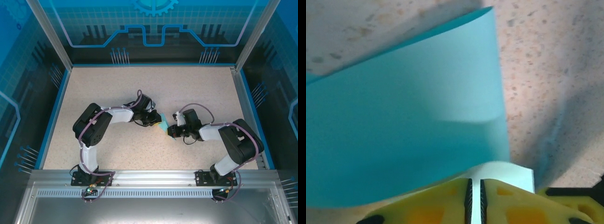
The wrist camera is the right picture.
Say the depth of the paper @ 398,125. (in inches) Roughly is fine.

3 in

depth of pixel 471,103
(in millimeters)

102 mm

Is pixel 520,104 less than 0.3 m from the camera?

Yes

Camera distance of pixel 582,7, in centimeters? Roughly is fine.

14 cm

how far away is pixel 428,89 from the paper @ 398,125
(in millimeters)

16 mm

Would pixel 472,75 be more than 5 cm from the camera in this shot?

Yes

